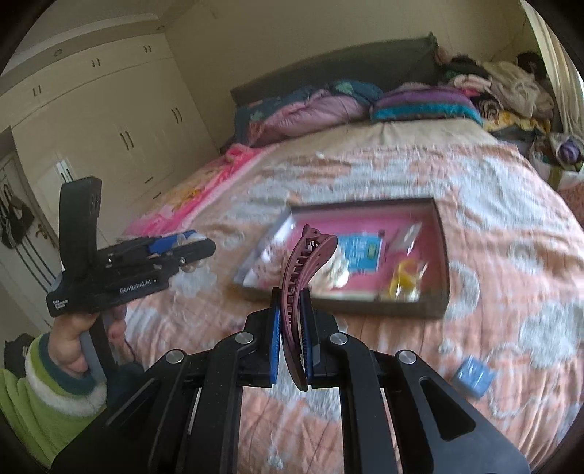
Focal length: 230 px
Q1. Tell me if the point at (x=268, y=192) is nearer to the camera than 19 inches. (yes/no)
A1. No.

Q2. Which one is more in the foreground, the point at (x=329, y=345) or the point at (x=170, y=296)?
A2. The point at (x=329, y=345).

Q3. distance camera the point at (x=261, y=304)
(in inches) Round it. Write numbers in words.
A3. Thirteen inches.

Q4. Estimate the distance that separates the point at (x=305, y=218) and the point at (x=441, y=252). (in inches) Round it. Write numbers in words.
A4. Eleven inches.

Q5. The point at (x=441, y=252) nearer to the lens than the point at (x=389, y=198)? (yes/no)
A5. Yes.

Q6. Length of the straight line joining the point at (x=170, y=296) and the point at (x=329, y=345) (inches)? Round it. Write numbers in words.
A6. Eighteen inches.

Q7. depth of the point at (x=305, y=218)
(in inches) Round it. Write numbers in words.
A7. Nineteen inches.

